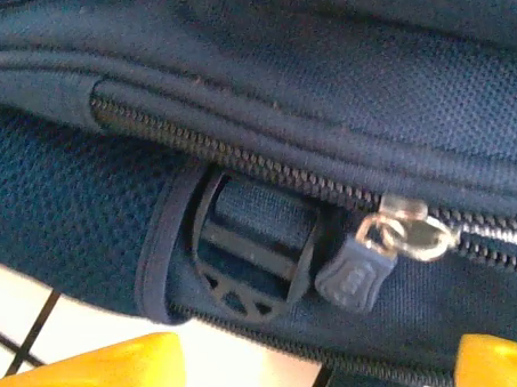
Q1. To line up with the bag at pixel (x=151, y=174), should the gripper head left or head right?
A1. left

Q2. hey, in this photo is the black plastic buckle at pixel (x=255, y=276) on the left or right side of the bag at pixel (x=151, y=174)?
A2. right

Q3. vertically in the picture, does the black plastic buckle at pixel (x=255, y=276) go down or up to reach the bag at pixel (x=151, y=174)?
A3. up

